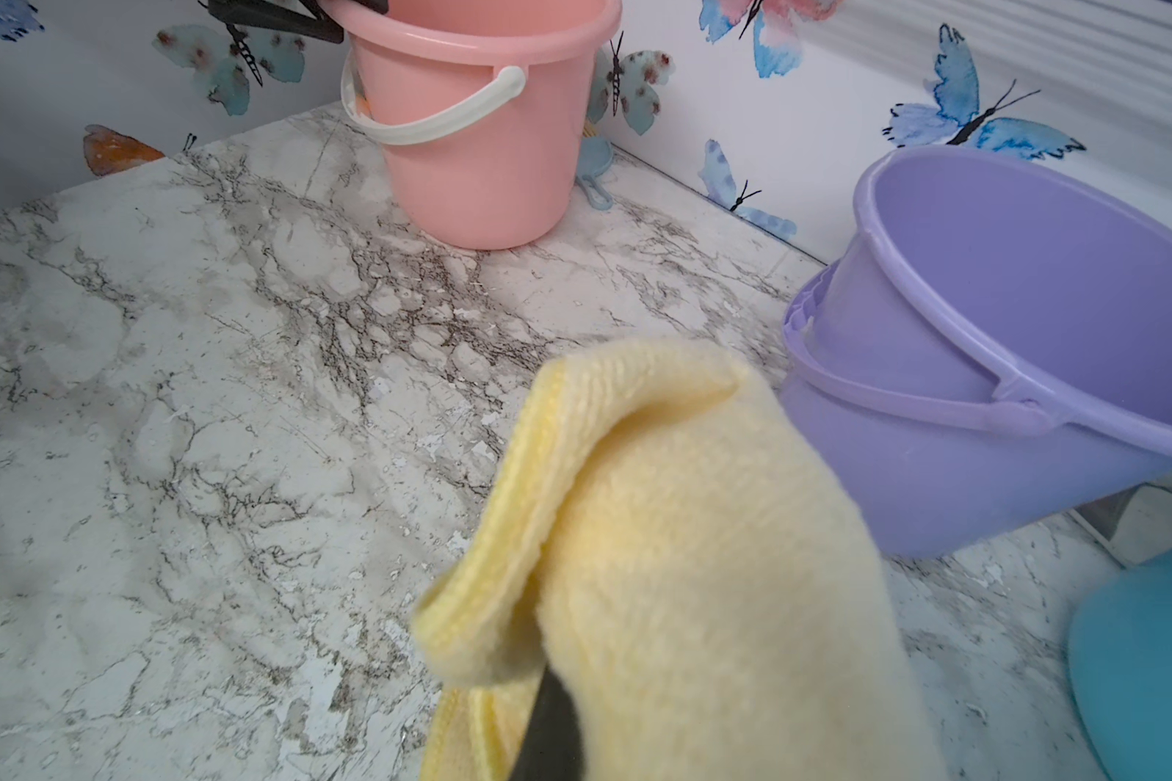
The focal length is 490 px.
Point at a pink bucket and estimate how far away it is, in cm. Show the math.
Pixel: (490, 167)
Edges: (349, 52), (584, 119)
Apparent span = sqrt((584 - 349)^2 + (119 - 52)^2) = 244 px
Real span: about 17.0 cm
Distance from the camera = focal length * real span / apparent span = 490 * 17.0 / 244 = 34.1 cm
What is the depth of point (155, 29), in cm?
47.6
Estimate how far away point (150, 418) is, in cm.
32.0
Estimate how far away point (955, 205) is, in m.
0.317
